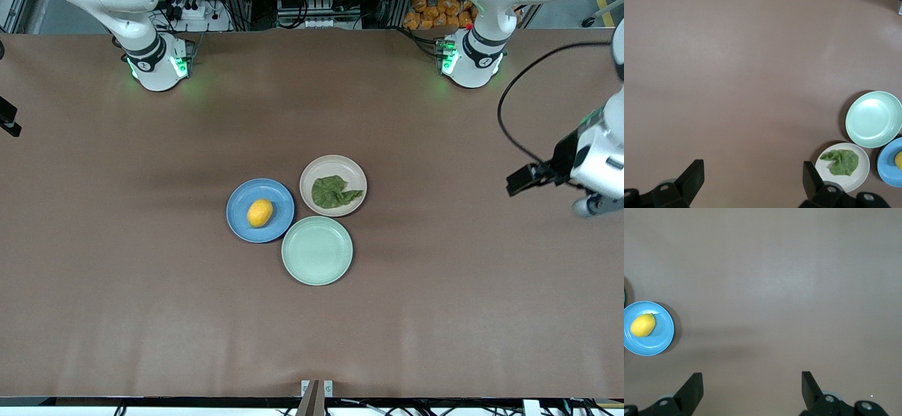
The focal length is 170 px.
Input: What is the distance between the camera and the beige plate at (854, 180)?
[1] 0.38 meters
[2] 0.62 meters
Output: 2
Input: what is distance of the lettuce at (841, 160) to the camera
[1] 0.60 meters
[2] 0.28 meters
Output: 1
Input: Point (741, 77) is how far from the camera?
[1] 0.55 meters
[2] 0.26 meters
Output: 1
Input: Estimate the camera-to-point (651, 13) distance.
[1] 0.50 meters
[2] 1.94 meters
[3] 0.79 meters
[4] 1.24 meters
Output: 1
